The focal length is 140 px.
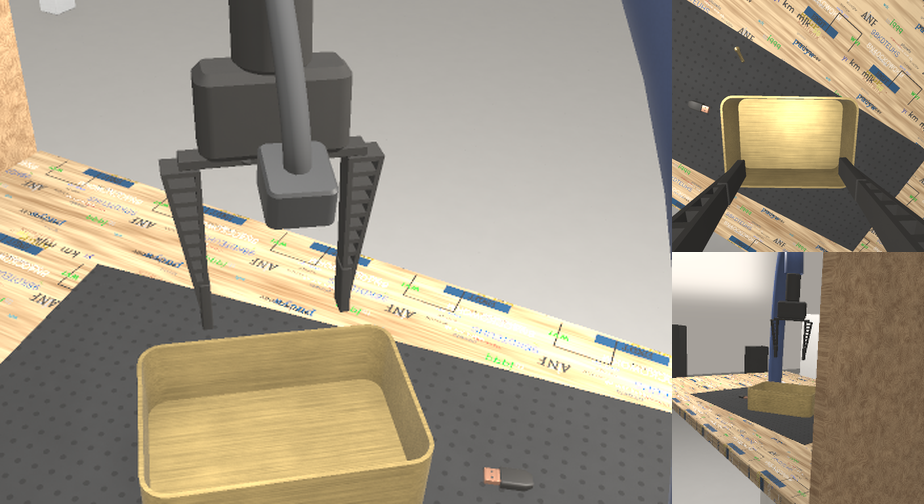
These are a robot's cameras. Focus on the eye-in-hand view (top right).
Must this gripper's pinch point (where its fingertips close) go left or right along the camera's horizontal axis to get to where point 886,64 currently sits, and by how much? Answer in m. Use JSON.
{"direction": "right", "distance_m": 0.166}

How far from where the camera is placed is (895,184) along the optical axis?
12.04 inches

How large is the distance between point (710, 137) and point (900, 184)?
15.71 inches

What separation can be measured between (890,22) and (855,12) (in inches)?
2.53

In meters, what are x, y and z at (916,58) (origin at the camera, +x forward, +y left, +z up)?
(0.266, -0.214, 0.123)

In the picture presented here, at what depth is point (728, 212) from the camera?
308 millimetres

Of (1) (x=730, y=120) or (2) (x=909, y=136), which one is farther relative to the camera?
(2) (x=909, y=136)

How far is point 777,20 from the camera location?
0.816 feet

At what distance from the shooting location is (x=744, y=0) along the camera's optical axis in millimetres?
242

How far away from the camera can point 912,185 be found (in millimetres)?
309

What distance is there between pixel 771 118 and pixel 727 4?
20.6 centimetres

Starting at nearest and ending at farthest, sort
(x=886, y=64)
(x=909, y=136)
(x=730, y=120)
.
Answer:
(x=730, y=120), (x=886, y=64), (x=909, y=136)

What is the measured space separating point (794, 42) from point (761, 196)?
0.308m

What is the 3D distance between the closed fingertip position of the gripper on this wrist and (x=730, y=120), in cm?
15.7

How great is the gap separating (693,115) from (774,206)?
9.64 inches

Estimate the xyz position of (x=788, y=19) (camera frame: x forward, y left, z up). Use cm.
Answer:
(24.9, 1.7, 18.4)

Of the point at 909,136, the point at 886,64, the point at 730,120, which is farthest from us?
the point at 909,136

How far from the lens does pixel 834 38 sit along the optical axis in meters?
0.256

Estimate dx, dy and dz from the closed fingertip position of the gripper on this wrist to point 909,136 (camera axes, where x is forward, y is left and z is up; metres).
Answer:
(0.162, -0.225, 0.016)

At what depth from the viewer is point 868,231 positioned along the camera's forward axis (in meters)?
0.325

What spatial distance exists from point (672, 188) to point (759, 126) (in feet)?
0.755

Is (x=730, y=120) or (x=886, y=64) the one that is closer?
(x=730, y=120)

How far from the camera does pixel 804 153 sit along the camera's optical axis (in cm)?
28.6

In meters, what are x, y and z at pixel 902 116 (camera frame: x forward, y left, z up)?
(0.283, -0.202, 0.019)

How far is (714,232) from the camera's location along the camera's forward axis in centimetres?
110.4
